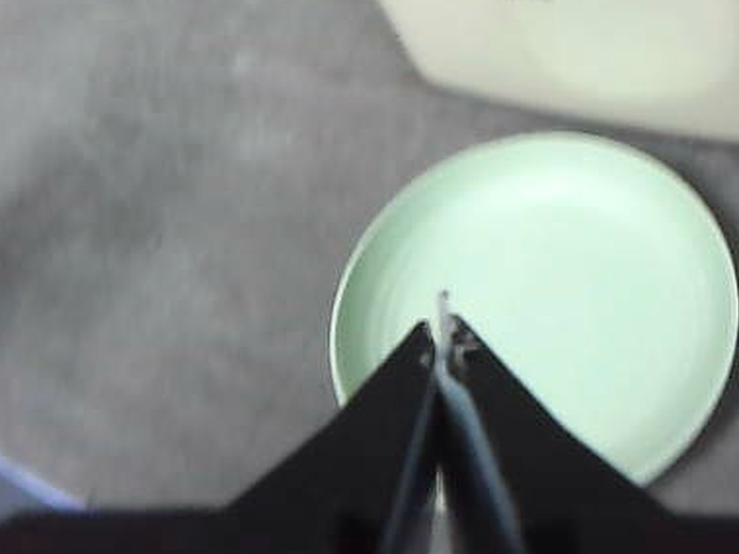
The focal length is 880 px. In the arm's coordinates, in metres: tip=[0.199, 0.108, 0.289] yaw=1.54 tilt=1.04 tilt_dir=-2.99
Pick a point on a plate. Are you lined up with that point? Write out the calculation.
Plate: pixel (554, 276)
Where the gripper would land if lowered vertically: below the image
Offset right in the image ≈ -0.019 m
Offset up in the image ≈ 0.168 m
Image right, in the arm's axes = (cos(yaw), sin(yaw)) = (cos(1.54), sin(1.54)) = (0.031, 1.000)
Image up, in the arm's axes = (-sin(yaw), cos(yaw)) = (-1.000, 0.031)
Move = offset right × image right + offset up × image up = -0.019 × (0.031, 1.000) + 0.168 × (-1.000, 0.031) = (-0.169, -0.014) m
Target = tip + move = (0.199, 0.108) + (-0.169, -0.014) = (0.030, 0.094) m
Length of the move = √((-0.169)² + (-0.014)²) = 0.170 m
Lined up (within 0.02 m)? 0.170 ≥ 0.02, so no
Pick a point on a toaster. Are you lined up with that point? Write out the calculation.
Toaster: pixel (622, 2)
Where the gripper would land if lowered vertically: below the image
Offset right in the image ≈ 0.035 m
Offset up in the image ≈ 0.224 m
Image right, in the arm's axes = (cos(yaw), sin(yaw)) = (cos(1.54), sin(1.54)) = (0.031, 1.000)
Image up, in the arm's axes = (-sin(yaw), cos(yaw)) = (-1.000, 0.031)
Move = offset right × image right + offset up × image up = 0.035 × (0.031, 1.000) + 0.224 × (-1.000, 0.031) = (-0.223, 0.042) m
Target = tip + move = (0.199, 0.108) + (-0.223, 0.042) = (-0.024, 0.150) m
Length of the move = √((-0.223)² + 0.042²) = 0.227 m
Lined up (within 0.02 m)? 0.227 ≥ 0.02, so no
